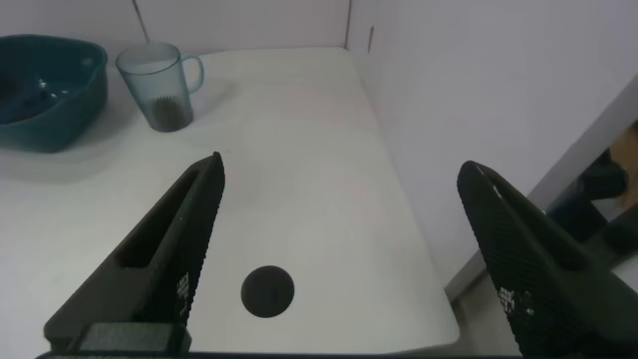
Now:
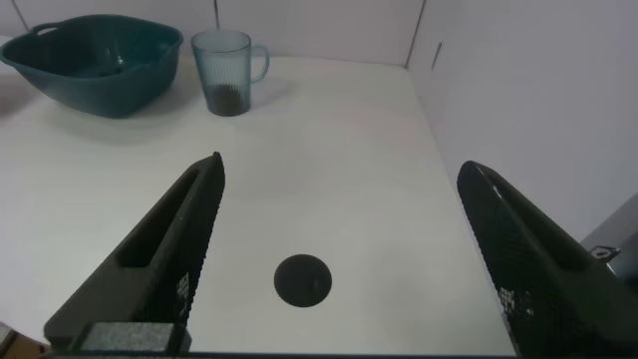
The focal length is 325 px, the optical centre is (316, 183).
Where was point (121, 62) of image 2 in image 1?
[43, 85]
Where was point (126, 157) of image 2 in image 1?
[74, 194]
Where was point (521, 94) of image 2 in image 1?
[443, 90]
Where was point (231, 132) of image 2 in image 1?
[179, 148]
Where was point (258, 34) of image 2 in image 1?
[190, 32]
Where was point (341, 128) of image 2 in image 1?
[288, 126]
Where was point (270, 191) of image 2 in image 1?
[226, 207]
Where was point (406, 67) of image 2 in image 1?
[345, 47]
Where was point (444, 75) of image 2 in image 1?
[379, 60]
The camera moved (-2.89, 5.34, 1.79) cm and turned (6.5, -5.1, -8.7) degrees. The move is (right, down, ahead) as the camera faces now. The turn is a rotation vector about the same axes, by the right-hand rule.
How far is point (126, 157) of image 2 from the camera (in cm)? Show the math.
Same point in image 1: (74, 194)
Lens distortion: small
Without the rotation = (74, 194) rotated by (-6.5, 5.1, 8.7) degrees = (114, 197)
Disparity in y = 197 − 157 = 40 px
Pixels from centre = 197 − 183 = 14 px
Depth = (focal length × move down − pixels from centre × move ahead) ÷ disparity = (325 × 5.34 − 14 × 1.79) ÷ 40 = (1735.5 − 25.06) ÷ 40 = 1710.44 ÷ 40 = 42.8 cm
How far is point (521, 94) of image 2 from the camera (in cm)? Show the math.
Same point in image 1: (443, 90)
Lens distortion: small
Without the rotation = (443, 90) rotated by (-6.5, 5.1, 8.7) degrees = (484, 148)
Disparity in y = 148 − 94 = 54 px
Pixels from centre = 148 − 183 = -35 px
Depth = (focal length × move down − pixels from centre × move ahead) ÷ disparity = (325 × 5.34 − (-35) × 1.79) ÷ 54 = (1735.5 − (-62.65)) ÷ 54 = 1798.15 ÷ 54 = 33.3 cm
